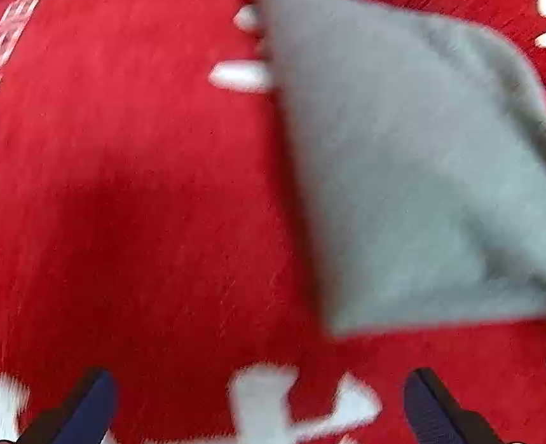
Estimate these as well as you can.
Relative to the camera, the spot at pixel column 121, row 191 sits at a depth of 0.182 metres.
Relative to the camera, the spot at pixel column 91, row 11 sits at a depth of 0.267 metres.
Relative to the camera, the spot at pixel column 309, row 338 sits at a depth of 0.166 metres.
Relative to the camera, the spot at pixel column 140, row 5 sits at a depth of 0.282 metres.
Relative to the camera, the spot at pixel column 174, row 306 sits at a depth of 0.160 metres.
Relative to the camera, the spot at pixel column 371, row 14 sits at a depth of 0.253 metres.
